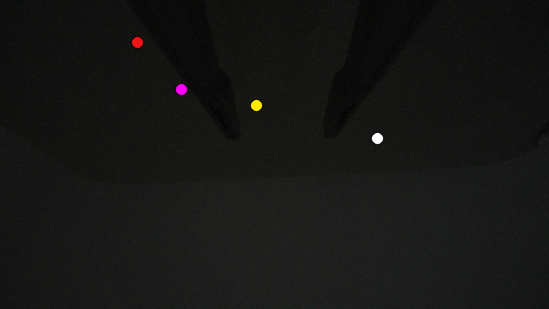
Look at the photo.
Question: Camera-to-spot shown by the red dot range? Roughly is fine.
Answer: 18 cm

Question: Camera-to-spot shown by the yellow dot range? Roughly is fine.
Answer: 24 cm

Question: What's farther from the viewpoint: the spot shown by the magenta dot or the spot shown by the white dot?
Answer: The spot shown by the white dot

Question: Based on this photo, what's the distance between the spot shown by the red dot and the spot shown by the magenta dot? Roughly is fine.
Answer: 5 cm

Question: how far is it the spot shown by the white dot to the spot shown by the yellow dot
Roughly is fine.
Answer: 19 cm

